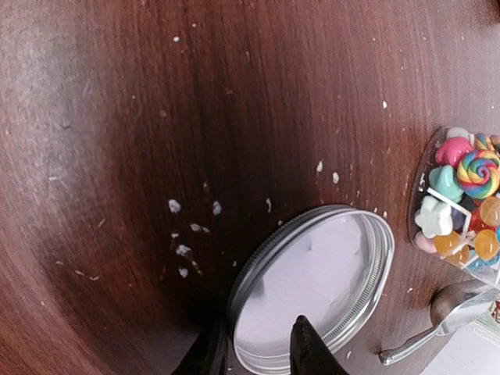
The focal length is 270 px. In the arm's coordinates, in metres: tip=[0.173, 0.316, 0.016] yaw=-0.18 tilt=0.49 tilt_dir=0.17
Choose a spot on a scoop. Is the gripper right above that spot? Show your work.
Scoop: pixel (458, 304)
Where the gripper would land: (254, 321)
Error right in the picture: about 0.196 m
Error up in the picture: about -0.077 m (as if seen from straight overhead; perspective puts the point's pixel above the landing spot)
Picture right, in the arm's axes = (cos(yaw), sin(yaw)) = (cos(-0.18), sin(-0.18)) = (0.984, -0.179)
Picture up, in the arm's axes = (-sin(yaw), cos(yaw)) = (0.179, 0.984)
Move = error right * picture right + error up * picture up = 0.196 * (0.984, -0.179) + (-0.077) * (0.179, 0.984) = (0.179, -0.111) m
Goal = tip + move = (0.173, 0.316) + (0.179, -0.111) = (0.352, 0.205) m
Length of the move = sqrt(0.179^2 + (-0.111)^2) = 0.211 m
Lined up (within 0.02 m)? 0.211 >= 0.02, so no
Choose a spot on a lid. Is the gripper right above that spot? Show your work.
Lid: pixel (322, 269)
Where the gripper would land: (254, 321)
Error right in the picture: about 0.033 m
Error up in the picture: about 0.015 m
Picture right, in the arm's axes = (cos(yaw), sin(yaw)) = (cos(-0.18), sin(-0.18)) = (0.984, -0.179)
Picture up, in the arm's axes = (-sin(yaw), cos(yaw)) = (0.179, 0.984)
Move = error right * picture right + error up * picture up = 0.033 * (0.984, -0.179) + 0.015 * (0.179, 0.984) = (0.035, 0.009) m
Goal = tip + move = (0.173, 0.316) + (0.035, 0.009) = (0.208, 0.325) m
Length of the move = sqrt(0.035^2 + 0.009^2) = 0.036 m
Lined up (within 0.02 m)? 0.036 >= 0.02, so no
